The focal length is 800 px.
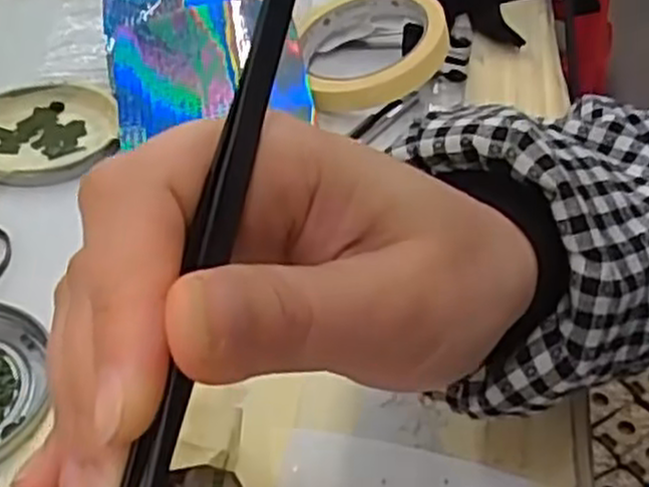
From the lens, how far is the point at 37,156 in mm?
412

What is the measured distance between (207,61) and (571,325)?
0.911 ft

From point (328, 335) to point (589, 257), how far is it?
9.6 centimetres

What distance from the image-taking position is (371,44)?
513 mm

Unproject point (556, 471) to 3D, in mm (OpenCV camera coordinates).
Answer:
(82, 80, 284)

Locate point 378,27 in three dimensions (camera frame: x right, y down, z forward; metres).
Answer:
(0.035, -0.139, 0.505)

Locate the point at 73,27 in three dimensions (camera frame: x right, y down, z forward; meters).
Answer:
(-0.161, -0.139, 0.515)

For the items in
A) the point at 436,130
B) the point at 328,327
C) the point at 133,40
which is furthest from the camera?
the point at 133,40

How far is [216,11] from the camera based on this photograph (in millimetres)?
452

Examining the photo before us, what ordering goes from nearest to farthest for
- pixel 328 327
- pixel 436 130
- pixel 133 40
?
pixel 328 327, pixel 436 130, pixel 133 40

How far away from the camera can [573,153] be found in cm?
24.4

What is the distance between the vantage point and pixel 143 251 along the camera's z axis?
13.9 cm

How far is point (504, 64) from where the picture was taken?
495mm

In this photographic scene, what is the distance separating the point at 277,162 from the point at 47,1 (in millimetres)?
441

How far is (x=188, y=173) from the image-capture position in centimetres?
14.5

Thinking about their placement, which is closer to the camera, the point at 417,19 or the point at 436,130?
the point at 436,130

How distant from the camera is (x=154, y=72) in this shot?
0.426 metres

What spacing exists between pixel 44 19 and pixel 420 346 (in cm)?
44.3

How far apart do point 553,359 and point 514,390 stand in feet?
0.053

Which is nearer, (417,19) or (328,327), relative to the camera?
(328,327)

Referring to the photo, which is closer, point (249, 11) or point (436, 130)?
point (436, 130)

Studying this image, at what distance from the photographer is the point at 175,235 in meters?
0.144
